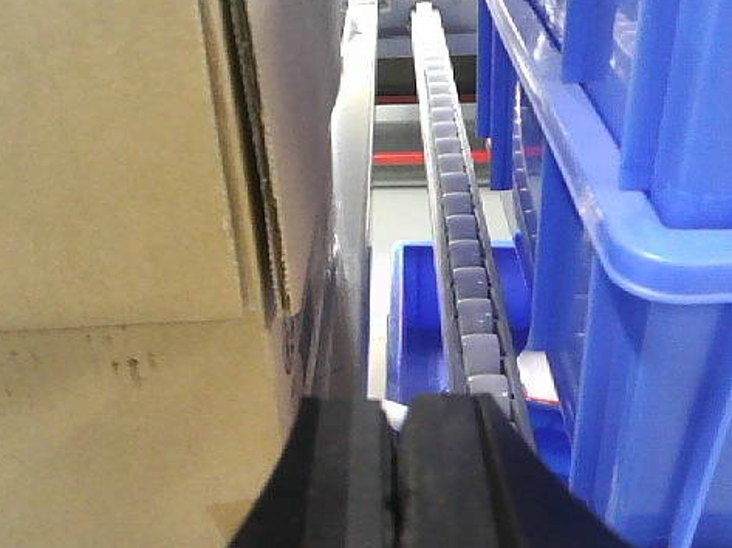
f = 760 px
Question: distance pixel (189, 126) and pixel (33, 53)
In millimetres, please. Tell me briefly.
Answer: 40 mm or so.

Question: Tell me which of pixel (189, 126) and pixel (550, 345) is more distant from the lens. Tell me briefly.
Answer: Pixel (550, 345), by depth.

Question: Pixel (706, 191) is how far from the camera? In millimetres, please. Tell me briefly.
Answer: Close to 234 mm.

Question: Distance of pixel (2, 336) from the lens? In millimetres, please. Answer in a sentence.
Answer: That's 246 mm.

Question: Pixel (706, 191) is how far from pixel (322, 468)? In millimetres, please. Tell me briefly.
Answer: approx 185 mm

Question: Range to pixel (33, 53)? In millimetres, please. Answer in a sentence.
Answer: Pixel (33, 53) sits about 188 mm away.

